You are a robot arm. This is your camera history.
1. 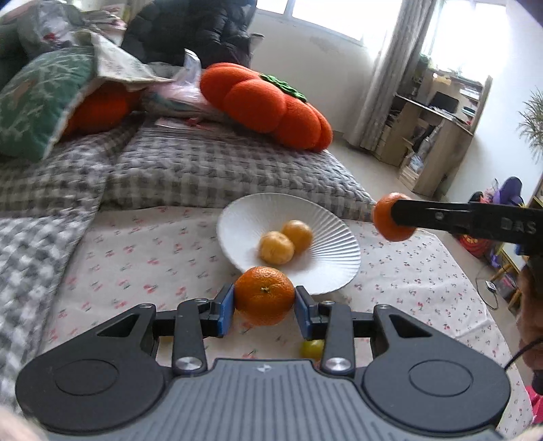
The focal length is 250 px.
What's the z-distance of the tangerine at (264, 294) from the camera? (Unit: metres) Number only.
0.136
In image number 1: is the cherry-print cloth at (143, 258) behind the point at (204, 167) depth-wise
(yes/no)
no
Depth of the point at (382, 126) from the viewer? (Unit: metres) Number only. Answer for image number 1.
2.084
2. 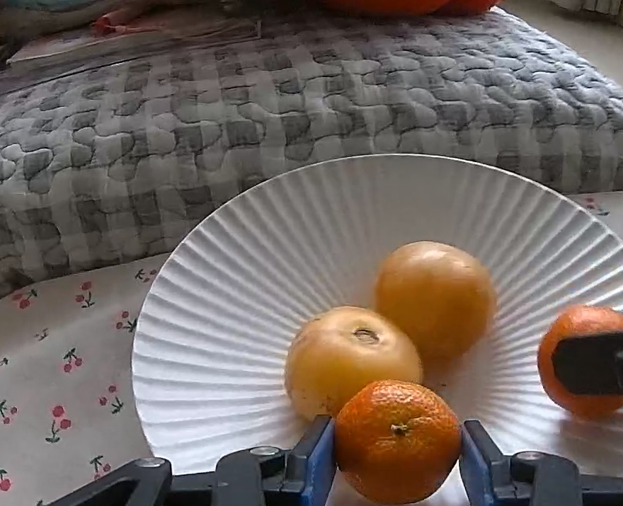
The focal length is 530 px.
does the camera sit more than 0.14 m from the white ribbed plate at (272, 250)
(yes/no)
yes
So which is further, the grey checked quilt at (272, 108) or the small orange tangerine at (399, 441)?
grey checked quilt
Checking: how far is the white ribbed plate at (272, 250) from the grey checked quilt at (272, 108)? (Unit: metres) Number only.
0.093
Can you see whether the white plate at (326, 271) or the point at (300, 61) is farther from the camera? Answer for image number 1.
point at (300, 61)
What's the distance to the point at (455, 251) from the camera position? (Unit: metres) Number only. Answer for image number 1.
1.257
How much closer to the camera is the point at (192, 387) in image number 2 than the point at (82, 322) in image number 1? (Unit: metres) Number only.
0.035
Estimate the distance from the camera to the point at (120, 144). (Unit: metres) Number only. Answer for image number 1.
0.479
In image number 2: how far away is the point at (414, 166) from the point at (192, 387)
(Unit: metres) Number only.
0.155
